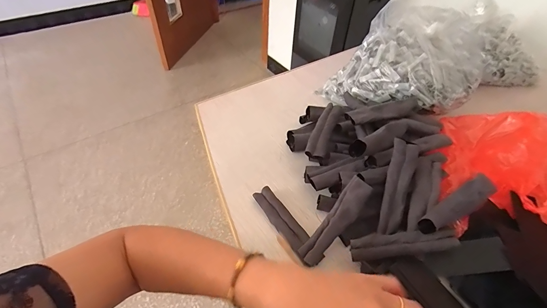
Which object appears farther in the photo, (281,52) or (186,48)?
(186,48)

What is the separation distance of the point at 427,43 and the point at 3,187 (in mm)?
1960

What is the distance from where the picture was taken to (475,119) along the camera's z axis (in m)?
0.539

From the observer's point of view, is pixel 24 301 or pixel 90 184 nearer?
pixel 24 301

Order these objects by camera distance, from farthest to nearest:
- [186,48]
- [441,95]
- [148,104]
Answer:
[186,48] > [148,104] > [441,95]

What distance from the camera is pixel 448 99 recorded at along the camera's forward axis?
560mm

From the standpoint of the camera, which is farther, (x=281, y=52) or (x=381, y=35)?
(x=281, y=52)

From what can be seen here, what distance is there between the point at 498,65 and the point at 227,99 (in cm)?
70.2

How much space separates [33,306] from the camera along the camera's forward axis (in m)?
0.220

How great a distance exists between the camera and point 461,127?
54.0cm

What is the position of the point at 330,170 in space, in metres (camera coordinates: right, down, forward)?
(0.098, 0.028, 0.490)

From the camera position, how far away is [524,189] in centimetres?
46.9

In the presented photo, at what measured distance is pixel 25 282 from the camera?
23.2cm

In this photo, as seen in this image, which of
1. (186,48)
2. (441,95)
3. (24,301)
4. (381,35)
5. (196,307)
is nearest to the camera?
(24,301)

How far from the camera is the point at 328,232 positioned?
1.379 ft

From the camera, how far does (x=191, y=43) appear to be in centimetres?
254.1

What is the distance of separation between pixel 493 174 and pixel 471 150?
0.055 m

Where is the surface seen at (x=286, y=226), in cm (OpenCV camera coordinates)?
(2.1, 11.5, 45.3)

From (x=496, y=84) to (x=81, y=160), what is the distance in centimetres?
188.2

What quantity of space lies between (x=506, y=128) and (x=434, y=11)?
11.72 inches

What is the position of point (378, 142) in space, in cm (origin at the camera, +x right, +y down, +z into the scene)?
(16.7, -1.9, 45.1)

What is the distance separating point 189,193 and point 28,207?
2.287ft

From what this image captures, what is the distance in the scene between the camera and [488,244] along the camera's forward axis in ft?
1.365
